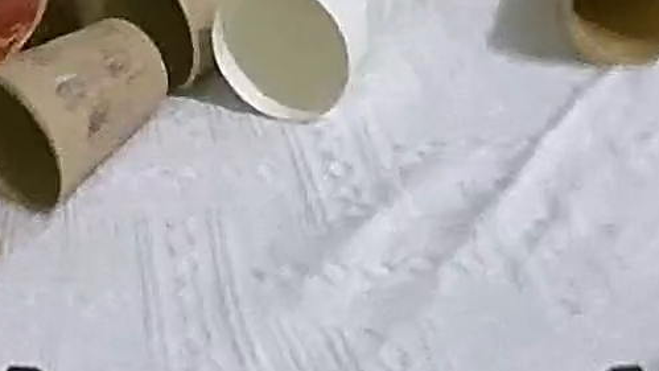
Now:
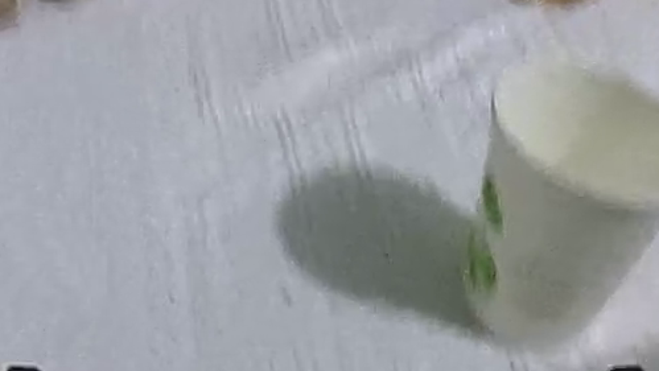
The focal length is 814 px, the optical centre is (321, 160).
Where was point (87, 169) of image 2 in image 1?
out of view
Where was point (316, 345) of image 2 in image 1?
out of view
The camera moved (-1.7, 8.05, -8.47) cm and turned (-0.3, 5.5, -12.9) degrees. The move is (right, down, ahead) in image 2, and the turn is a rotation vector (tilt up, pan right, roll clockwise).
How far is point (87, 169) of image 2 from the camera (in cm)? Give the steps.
Match in image 1: out of view, so can't triangulate
Depth ≈ 32.8 cm
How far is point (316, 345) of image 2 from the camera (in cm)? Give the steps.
Match in image 1: out of view, so can't triangulate
Depth ≈ 27.2 cm
